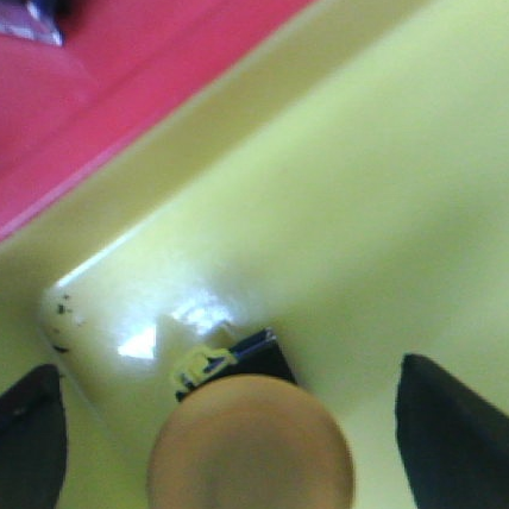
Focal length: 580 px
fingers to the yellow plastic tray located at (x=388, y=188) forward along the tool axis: 3.1 inches
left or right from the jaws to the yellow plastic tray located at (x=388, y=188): right
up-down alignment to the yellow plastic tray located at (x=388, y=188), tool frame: up by 0.9 inches
